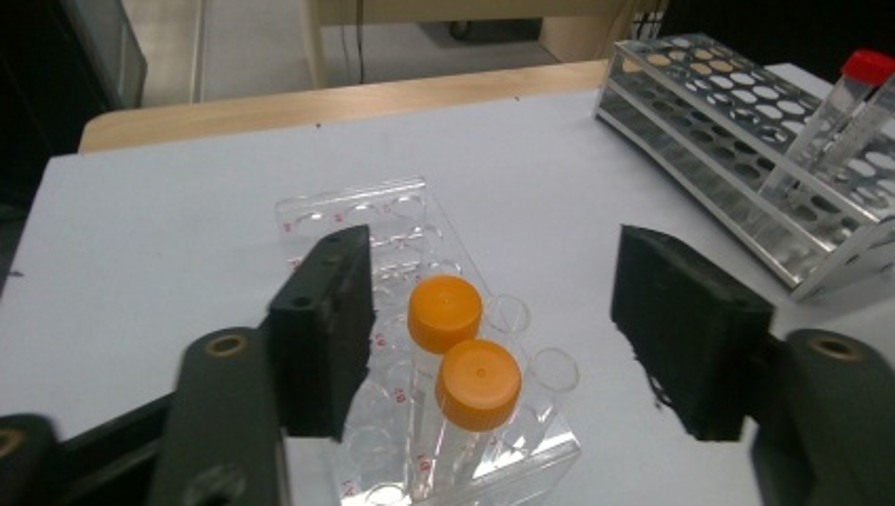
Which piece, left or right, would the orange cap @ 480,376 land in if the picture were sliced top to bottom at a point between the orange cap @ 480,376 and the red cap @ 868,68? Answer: Left
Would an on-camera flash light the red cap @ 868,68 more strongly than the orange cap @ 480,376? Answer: No
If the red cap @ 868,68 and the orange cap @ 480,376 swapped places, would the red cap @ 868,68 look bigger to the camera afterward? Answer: Yes
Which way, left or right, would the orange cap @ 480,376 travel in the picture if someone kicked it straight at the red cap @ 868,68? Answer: Right
